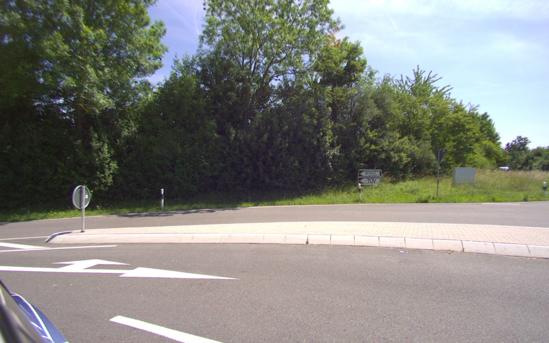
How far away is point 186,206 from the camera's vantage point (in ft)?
53.5

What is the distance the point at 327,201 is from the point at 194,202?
760 cm

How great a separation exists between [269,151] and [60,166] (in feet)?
38.9

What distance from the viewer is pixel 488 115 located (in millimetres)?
59692

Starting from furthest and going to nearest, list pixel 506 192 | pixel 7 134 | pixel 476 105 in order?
pixel 476 105 → pixel 506 192 → pixel 7 134

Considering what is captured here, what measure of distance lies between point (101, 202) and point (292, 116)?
40.1 feet

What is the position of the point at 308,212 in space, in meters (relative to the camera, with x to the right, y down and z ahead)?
(1.47, 1.69, 12.64)

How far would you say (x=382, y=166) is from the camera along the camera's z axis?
21.3 m

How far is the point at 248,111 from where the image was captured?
19.0 m

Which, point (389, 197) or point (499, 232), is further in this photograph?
point (389, 197)

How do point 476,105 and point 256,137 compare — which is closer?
point 256,137

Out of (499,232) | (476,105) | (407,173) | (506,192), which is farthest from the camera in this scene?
(476,105)

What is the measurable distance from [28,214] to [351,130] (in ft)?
61.7

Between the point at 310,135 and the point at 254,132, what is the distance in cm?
357

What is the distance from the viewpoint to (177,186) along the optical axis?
17.1 meters

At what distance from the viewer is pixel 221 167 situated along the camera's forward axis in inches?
718

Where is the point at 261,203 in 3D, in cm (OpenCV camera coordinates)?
(-67, 165, 1546)

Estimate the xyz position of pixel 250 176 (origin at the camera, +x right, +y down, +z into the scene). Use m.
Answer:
(-1.41, 0.30, 17.77)

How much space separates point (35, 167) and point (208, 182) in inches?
342

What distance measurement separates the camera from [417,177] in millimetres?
22397

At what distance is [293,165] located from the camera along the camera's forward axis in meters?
17.4

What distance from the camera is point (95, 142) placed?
1463cm

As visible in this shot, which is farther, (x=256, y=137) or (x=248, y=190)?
(x=248, y=190)
